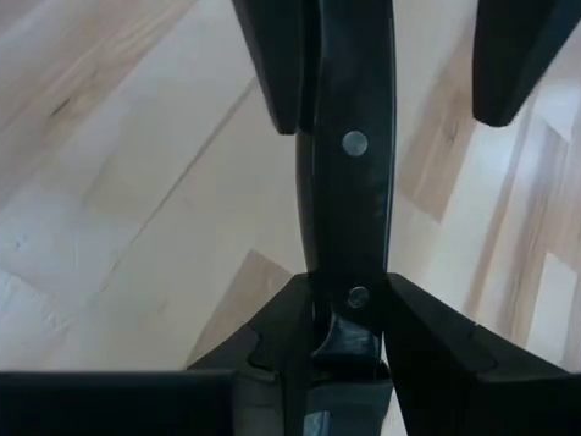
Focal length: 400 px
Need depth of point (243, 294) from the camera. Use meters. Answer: Maybe 0.181m.
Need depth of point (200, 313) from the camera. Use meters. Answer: I'd say 0.172m.
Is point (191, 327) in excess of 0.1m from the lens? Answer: Yep
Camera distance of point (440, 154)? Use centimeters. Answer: Point (440, 154) sits about 24.8cm away.
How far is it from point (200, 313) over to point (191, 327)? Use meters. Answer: Somewhere around 0.007m.
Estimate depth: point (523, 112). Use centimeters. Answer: Around 29.3cm.
